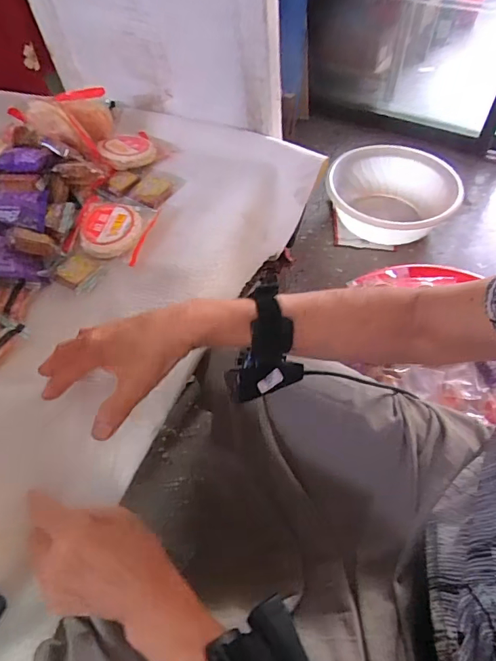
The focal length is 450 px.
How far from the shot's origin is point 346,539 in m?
0.454

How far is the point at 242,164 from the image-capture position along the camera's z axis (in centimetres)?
63.7

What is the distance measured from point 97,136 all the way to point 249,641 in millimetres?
632

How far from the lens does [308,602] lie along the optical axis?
428 millimetres

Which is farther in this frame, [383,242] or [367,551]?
[383,242]

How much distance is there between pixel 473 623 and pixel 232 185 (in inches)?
21.42

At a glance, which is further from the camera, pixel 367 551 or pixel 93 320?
pixel 93 320

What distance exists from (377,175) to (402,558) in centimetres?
112.1

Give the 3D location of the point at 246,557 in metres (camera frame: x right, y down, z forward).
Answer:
(-0.002, 0.233, 0.462)

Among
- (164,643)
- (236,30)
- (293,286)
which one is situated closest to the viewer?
(164,643)

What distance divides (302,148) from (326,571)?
0.503 metres

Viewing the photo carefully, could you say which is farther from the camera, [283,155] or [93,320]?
[283,155]

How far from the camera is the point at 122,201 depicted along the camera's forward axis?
600mm

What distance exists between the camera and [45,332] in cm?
47.7

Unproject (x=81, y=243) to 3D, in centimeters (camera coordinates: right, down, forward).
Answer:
(-20.2, -10.6, 54.7)

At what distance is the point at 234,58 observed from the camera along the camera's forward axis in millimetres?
587

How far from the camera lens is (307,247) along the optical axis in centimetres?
123.5

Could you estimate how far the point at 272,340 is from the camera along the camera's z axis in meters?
0.388

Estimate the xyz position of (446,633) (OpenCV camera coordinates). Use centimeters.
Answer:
(15.5, 23.6, 35.1)

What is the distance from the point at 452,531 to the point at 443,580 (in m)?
0.044

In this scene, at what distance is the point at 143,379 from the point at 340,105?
1.496m

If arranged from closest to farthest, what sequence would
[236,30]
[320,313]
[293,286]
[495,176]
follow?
1. [320,313]
2. [236,30]
3. [293,286]
4. [495,176]

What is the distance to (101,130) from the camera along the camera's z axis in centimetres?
64.0
